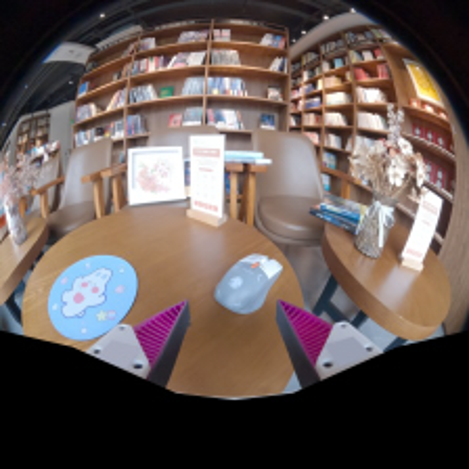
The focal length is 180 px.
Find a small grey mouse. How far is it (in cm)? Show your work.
Position in the image: (246, 287)
Opposite edges: (228, 271), (266, 293)
Size in pixels = √((266 − 228)² + (293 − 271)²) = 44 px
Physical size ≈ 6.2 cm
Depth = focal length × physical size ÷ size in pixels = 180 × 6.2 ÷ 44 = 25.4 cm
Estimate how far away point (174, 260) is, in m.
0.321
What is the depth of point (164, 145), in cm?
91.3
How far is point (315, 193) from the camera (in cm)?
107.4
